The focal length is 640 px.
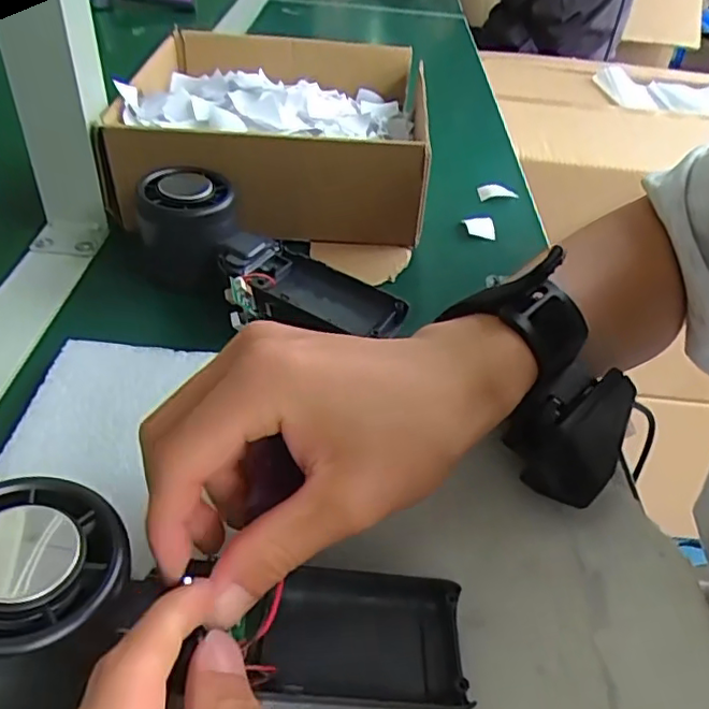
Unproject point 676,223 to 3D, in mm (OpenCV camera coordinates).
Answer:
(164, -67, 327)

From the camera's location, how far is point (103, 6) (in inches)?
33.02

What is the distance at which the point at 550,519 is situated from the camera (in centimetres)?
25.9

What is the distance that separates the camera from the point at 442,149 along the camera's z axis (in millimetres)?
850

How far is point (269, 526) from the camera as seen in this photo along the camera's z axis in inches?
7.71

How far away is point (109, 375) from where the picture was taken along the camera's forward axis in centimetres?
30.2

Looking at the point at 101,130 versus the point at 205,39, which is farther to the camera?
the point at 205,39

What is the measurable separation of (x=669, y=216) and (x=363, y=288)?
164 mm

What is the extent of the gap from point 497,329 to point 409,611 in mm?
110

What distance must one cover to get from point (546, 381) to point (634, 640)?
0.323ft

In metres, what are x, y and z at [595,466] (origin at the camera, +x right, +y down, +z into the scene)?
(0.095, 0.044, 0.252)

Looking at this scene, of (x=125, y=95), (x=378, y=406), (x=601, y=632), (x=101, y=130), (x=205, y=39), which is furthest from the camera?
(x=205, y=39)

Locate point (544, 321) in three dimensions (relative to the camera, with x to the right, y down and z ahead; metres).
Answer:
(0.075, -0.013, 0.254)

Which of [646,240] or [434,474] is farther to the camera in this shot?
[646,240]

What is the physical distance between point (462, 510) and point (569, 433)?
2.09 inches

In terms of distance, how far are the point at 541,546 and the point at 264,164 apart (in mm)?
269

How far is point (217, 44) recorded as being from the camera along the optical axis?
55.3 centimetres

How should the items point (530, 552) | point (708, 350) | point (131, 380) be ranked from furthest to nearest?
point (708, 350) → point (131, 380) → point (530, 552)

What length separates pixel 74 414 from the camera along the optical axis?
0.285 m

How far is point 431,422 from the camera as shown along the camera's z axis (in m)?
0.211

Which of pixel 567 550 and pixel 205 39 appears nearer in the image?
pixel 567 550

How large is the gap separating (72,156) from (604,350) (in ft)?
1.079

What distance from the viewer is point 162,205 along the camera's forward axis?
34.7 cm
